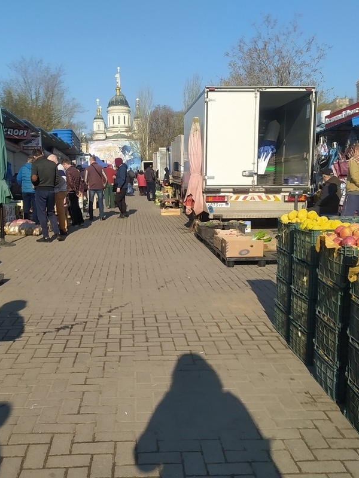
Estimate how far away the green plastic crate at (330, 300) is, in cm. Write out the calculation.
Endpoints: (318, 278), (344, 326)
True span ≈ 41.4 cm
Span in pixels = √((344 − 318)² + (326 − 278)²) = 55 px
Focal length ≈ 480 px
Distance from the camera = focal length × true span / span in pixels = 480 × 41.4 / 55 = 361.3 cm
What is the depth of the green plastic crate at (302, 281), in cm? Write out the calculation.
Endpoints: (293, 258), (314, 299)
True span ≈ 42.0 cm
Span in pixels = √((314 − 293)² + (299 − 258)²) = 46 px
Distance from the camera = focal length × true span / span in pixels = 480 × 42.0 / 46 = 438.3 cm
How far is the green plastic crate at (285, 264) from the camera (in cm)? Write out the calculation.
Endpoints: (278, 248), (291, 284)
True span ≈ 39.0 cm
Span in pixels = √((291 − 278)² + (284 − 248)²) = 38 px
Distance from the camera = focal length × true span / span in pixels = 480 × 39.0 / 38 = 492.6 cm
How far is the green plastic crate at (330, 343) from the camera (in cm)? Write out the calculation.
Endpoints: (316, 314), (344, 364)
True span ≈ 44.1 cm
Span in pixels = √((344 − 316)² + (364 − 314)²) = 57 px
Distance from the camera = focal length × true span / span in pixels = 480 × 44.1 / 57 = 371.4 cm
